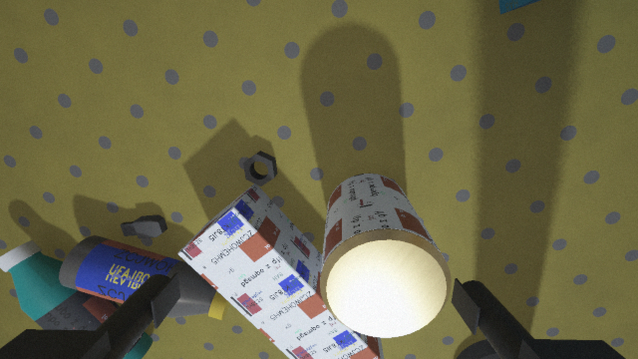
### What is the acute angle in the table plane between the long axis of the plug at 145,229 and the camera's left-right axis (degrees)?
7

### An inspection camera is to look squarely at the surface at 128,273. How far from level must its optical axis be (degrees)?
43

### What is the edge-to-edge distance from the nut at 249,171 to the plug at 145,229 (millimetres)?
101

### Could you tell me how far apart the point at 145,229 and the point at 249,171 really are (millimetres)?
123

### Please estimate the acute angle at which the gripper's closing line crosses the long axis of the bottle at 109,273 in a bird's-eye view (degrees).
16

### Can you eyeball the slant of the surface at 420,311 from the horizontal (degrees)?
0

